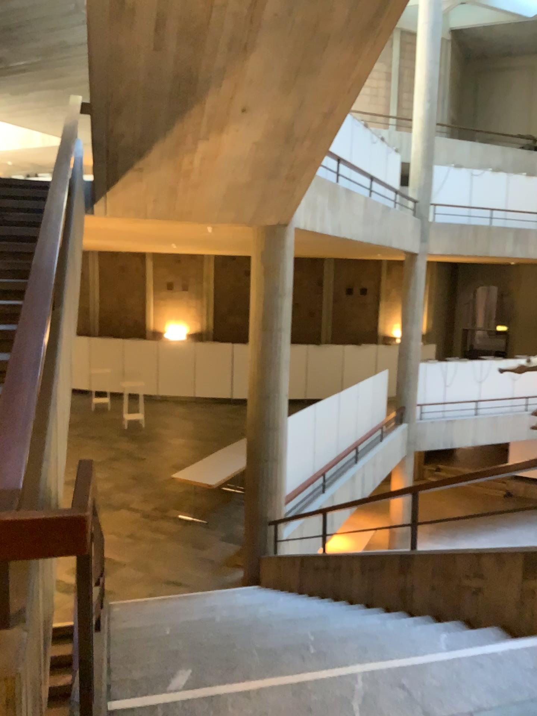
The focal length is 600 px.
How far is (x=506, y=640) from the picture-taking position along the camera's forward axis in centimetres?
273

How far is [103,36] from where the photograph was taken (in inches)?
176

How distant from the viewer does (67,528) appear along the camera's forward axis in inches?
63.5

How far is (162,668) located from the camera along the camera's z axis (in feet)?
8.90

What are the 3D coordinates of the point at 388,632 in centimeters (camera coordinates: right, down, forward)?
(62, 144, 306)

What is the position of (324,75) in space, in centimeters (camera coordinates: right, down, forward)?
(46, -222, 484)

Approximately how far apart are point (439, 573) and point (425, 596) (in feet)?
0.65

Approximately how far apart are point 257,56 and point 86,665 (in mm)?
4436

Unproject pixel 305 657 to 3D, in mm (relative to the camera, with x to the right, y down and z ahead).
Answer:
(164, 1341, 2609)

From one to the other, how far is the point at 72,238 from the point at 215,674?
2706 mm

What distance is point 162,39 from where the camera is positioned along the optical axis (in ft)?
14.9

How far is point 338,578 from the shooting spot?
15.6 ft

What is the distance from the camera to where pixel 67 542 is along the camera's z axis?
1645 mm

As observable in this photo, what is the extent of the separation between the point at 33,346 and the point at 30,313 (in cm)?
23

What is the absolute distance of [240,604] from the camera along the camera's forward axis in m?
4.48

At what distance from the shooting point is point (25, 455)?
1.88 meters
